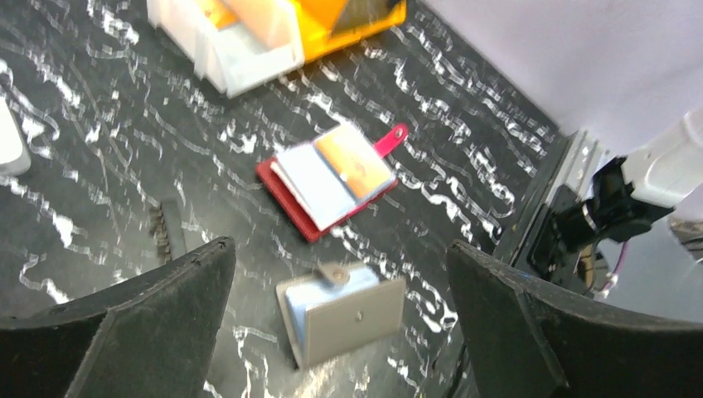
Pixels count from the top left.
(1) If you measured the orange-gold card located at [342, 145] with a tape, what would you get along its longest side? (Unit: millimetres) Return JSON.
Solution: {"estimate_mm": 91}
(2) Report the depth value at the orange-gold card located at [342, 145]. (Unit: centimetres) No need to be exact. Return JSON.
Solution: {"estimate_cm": 43}
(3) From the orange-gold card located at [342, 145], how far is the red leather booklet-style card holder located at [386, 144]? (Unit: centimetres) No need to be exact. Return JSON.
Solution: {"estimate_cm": 8}
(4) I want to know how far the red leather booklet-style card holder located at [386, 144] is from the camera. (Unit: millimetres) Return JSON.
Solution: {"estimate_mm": 484}
